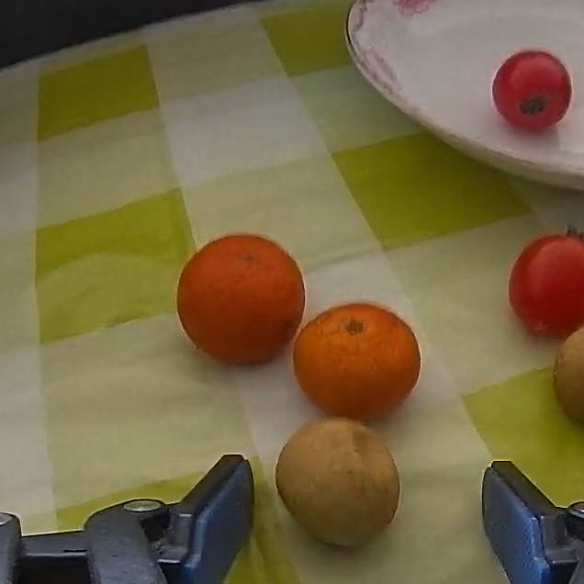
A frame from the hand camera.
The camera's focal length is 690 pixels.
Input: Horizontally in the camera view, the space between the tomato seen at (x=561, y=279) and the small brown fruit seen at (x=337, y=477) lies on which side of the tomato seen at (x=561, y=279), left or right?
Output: Left
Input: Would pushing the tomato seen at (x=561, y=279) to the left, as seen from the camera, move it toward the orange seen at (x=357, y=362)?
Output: Yes
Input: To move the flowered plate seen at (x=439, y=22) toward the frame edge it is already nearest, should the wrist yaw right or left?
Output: Left
